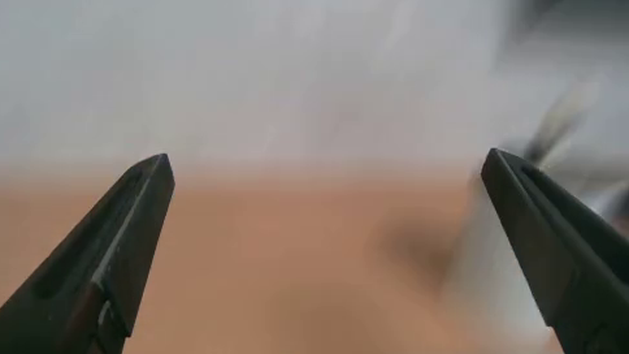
Prompt: Say the depth of the wooden countertop @ (261, 258). Answer in centimeters.
Response: 62.7 cm

Prompt: Please determine how far apart the wooden countertop @ (261, 258) and pixel (267, 61) are. Answer in centimeters.
Response: 46.8 cm

Prompt: Verify: pixel (525, 102) has smaller depth from the camera than pixel (38, 57).
Response: no

